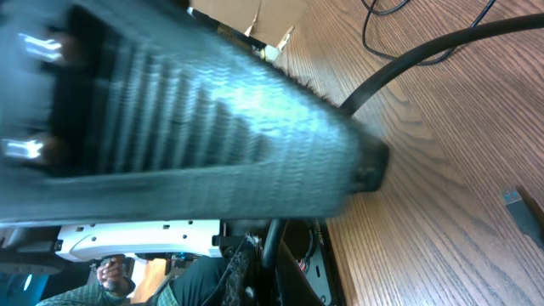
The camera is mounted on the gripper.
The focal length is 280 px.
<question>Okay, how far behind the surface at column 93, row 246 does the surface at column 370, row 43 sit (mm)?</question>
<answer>119</answer>
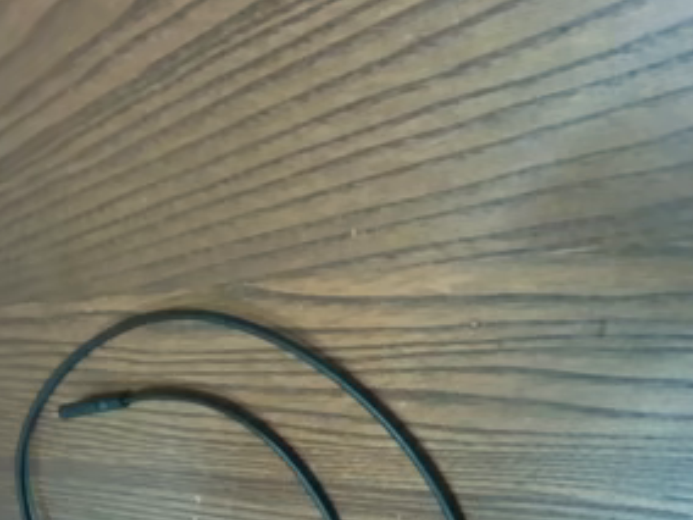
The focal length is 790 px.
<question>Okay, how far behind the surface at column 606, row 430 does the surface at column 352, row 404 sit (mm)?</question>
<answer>47</answer>
